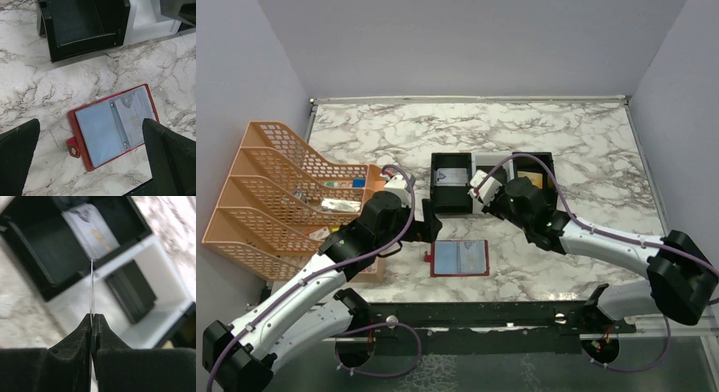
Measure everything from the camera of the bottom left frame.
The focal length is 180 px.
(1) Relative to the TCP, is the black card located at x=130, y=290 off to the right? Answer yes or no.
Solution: Yes.
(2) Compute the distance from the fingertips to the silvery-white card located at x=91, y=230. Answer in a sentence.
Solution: The separation between the fingertips and the silvery-white card located at x=91, y=230 measures 195 mm.
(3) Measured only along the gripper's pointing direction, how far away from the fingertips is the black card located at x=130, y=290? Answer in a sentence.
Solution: The approach-axis offset between the TCP and the black card located at x=130, y=290 is 115 mm.
